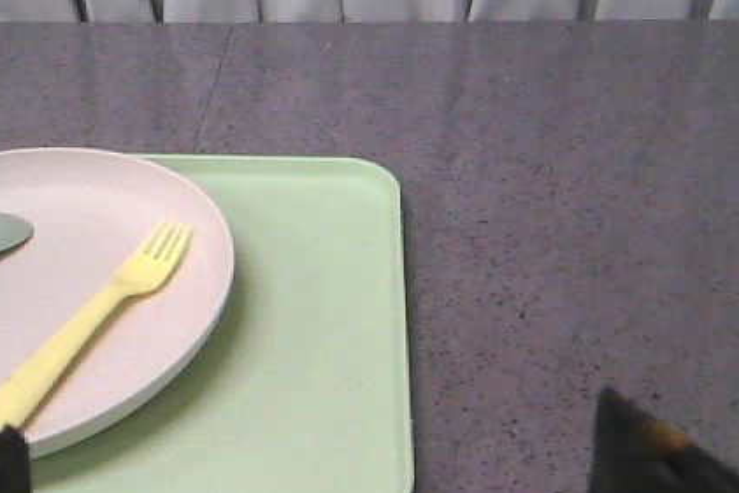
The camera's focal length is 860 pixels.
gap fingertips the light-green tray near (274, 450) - 24.3 centimeters
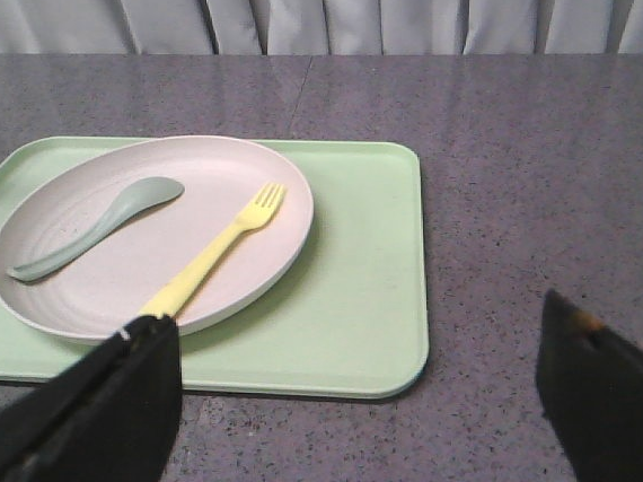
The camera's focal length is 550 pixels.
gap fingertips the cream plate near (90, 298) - 31.7 centimeters
